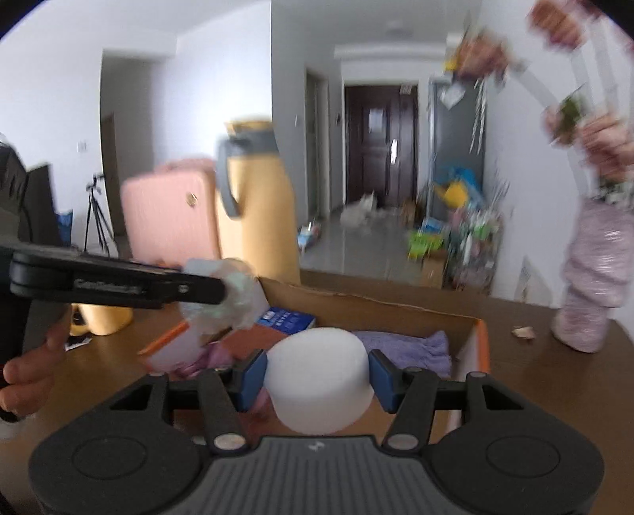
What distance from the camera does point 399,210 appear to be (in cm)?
440.1

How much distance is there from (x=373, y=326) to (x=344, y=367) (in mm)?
265

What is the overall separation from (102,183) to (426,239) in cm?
300.1

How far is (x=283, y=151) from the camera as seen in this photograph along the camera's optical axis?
2798 mm

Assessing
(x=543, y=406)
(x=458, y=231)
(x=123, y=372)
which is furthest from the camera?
(x=458, y=231)

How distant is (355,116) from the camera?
413.0 cm

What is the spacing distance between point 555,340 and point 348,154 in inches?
182.01

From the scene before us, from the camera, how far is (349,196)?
4728mm

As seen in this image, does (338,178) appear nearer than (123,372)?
No

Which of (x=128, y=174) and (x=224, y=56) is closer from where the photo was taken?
(x=224, y=56)

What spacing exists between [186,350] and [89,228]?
2.694 m

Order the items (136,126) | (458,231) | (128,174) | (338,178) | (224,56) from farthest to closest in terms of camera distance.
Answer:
(338,178) > (128,174) > (136,126) > (224,56) > (458,231)

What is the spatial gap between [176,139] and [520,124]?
3.383m

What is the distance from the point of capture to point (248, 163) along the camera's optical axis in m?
0.416

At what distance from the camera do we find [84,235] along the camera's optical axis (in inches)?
83.23

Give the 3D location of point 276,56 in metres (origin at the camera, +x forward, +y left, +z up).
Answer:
(2.237, 0.407, 2.241)

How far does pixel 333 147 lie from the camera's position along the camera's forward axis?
407.6cm

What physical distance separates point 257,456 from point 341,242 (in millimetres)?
3261

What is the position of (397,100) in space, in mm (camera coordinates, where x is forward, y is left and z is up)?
(3782, -1218, 2818)

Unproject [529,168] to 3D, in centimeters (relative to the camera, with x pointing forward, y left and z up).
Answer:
(113.5, -108.5, 59.5)

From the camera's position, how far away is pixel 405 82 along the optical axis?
11.750ft

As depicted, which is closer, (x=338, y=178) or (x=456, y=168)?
(x=456, y=168)

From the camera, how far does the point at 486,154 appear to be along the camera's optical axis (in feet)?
7.309
